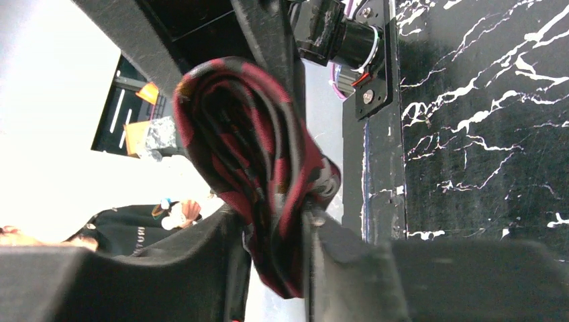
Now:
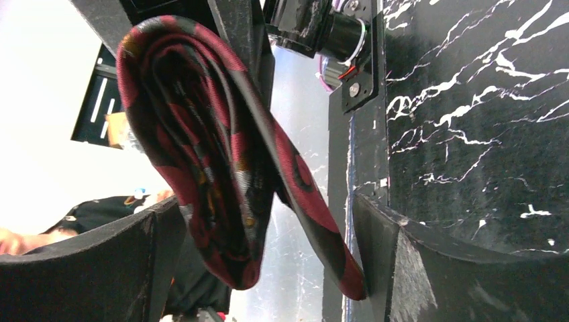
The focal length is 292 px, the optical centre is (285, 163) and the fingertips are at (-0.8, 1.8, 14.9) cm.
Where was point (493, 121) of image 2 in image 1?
[514, 127]
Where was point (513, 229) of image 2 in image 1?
[540, 238]
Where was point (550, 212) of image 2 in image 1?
out of view
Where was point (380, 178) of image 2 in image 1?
[396, 186]
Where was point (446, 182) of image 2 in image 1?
[466, 190]
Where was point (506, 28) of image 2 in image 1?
[525, 31]
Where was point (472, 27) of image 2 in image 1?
[489, 31]
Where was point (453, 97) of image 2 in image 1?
[471, 102]
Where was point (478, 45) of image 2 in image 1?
[496, 49]
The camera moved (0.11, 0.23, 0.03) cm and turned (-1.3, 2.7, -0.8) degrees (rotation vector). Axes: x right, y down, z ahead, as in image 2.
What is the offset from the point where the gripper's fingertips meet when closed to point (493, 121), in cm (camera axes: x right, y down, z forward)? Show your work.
Same point in image 1: (514, 127)
Lens distortion: small
Without the rotation = (514, 127) rotated by (1.3, -2.7, 0.8) degrees = (494, 125)
Parallax in y = 125 − 121 = 4 px, too small to triangulate
Depth ≈ 22.5 cm
Right of the camera ≈ 16.3 cm
Down from the camera ≈ -3.3 cm
From the fingertips = (right, down, depth) − fingertips = (16.3, -3.3, 22.5) − (-0.8, 1.8, 14.9) = (17.1, -5.1, 7.6) cm
Would the fingertips close on that exact spot? no
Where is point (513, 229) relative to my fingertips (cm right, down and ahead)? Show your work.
Same point in image 1: (540, 238)
Lens distortion: small
Without the rotation = (540, 238) rotated by (1.3, -2.7, 0.8) degrees = (514, 232)
Parallax in y = 232 − 229 = 3 px, too small to triangulate
Depth ≈ 19.8 cm
Right of the camera ≈ 15.7 cm
Down from the camera ≈ 4.5 cm
From the fingertips = (right, down, depth) − fingertips = (15.7, 4.5, 19.8) − (-0.8, 1.8, 14.9) = (16.5, 2.7, 4.9) cm
Would the fingertips close on that exact spot? no
